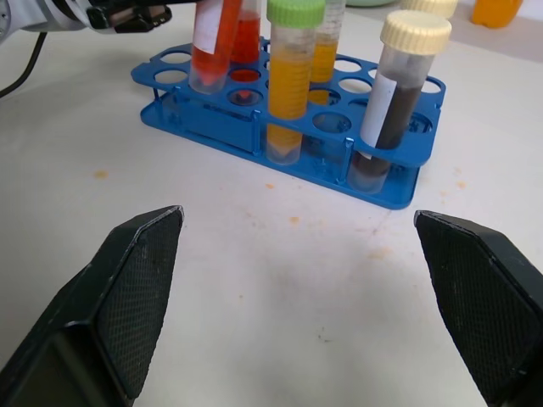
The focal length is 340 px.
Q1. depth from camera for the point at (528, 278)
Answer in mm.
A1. Roughly 63 mm

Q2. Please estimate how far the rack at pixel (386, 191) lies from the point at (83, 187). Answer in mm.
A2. Roughly 225 mm

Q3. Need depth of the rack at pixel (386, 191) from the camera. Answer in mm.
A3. Roughly 254 mm

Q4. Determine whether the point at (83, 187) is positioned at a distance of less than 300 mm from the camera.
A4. Yes

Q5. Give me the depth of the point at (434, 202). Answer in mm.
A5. Roughly 253 mm

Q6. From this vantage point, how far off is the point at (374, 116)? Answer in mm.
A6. Roughly 210 mm

